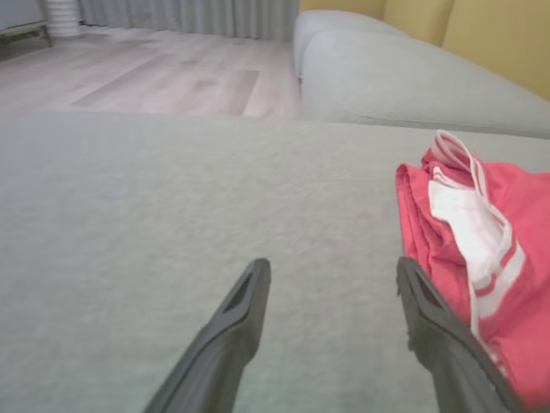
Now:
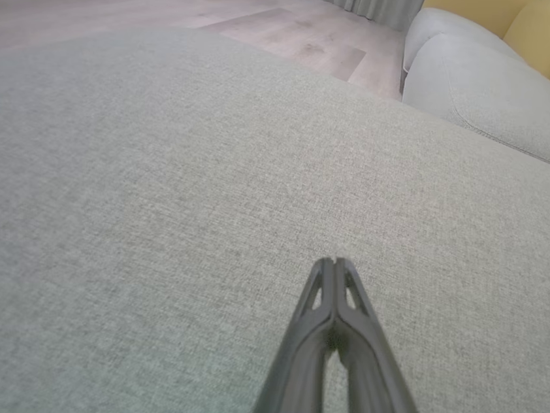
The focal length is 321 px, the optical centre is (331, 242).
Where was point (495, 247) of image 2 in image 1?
[358, 260]
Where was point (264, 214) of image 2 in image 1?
[46, 335]
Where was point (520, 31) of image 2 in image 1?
[396, 5]
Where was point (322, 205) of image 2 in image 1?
[129, 292]
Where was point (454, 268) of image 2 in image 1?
[305, 309]
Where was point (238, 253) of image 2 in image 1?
[4, 407]
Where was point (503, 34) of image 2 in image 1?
[381, 14]
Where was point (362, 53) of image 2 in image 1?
[256, 72]
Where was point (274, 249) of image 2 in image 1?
[56, 381]
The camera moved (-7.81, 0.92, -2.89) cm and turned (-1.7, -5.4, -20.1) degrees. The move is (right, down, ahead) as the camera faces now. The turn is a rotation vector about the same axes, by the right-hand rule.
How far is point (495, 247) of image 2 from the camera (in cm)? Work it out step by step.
In image 1: (358, 260)
Lens distortion: small
With the camera's turn undone = (358, 260) rotated by (1.7, 5.4, 20.1) degrees = (382, 264)
Shift in x = 382 - 495 = -113 px
Pixels from centre = 382 - 331 = 51 px
Depth = (focal length · move right - pixels from centre · move ahead) / shift = (321 · (-7.81) - 51 · (-2.89)) / (-113) = (-2507.01 - (-147.39)) / (-113) = -2359.62 / (-113) = 20.9 cm
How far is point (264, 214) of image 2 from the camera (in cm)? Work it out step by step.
In image 1: (46, 335)
Lens distortion: too large to triangulate
Estimated depth ≈ 17.2 cm
